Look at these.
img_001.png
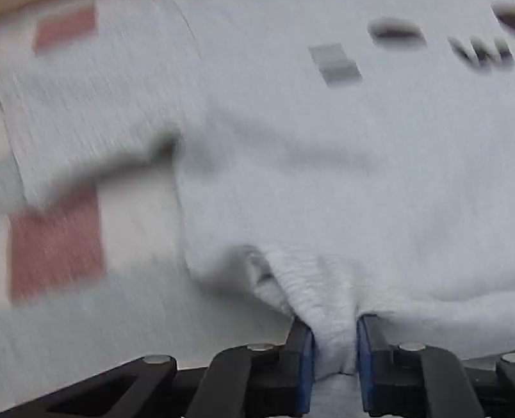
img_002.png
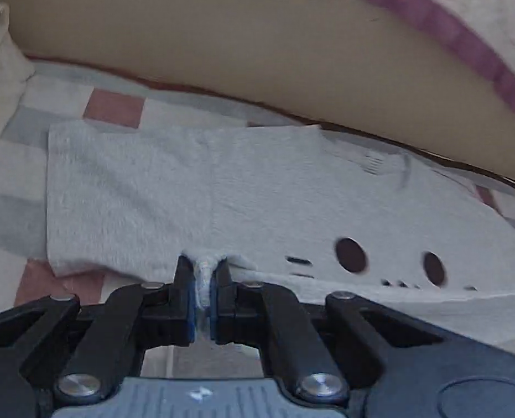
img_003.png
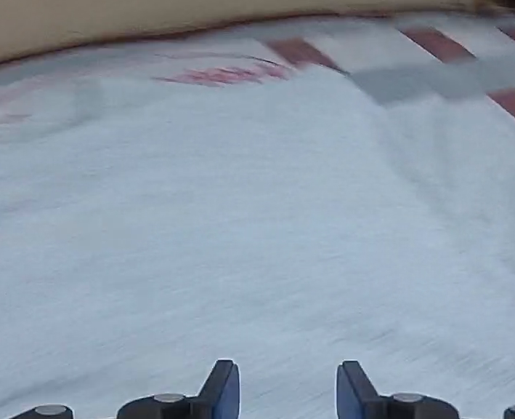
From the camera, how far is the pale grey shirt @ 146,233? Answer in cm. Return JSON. {"estimate_cm": 27.6}
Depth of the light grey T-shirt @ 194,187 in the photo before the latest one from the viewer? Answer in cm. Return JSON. {"estimate_cm": 43.4}
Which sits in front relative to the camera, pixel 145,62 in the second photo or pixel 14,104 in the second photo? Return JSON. {"estimate": "pixel 14,104 in the second photo"}
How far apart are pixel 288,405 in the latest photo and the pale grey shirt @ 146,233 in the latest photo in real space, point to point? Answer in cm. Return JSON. {"estimate_cm": 11.4}
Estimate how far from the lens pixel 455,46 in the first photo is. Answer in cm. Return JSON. {"estimate_cm": 34.4}
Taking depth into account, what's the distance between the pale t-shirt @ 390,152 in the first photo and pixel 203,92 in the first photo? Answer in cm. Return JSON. {"estimate_cm": 14.0}
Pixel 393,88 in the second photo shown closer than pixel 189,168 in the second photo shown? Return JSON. {"estimate": false}
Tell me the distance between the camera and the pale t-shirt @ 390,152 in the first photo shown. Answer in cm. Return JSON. {"estimate_cm": 28.4}
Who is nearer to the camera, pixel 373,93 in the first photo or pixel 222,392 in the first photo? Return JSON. {"estimate": "pixel 222,392 in the first photo"}
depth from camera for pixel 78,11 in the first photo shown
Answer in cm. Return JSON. {"estimate_cm": 44.8}
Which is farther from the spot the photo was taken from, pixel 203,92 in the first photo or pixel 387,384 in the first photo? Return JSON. {"estimate": "pixel 203,92 in the first photo"}
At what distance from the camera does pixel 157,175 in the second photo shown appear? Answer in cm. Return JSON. {"estimate_cm": 42.7}
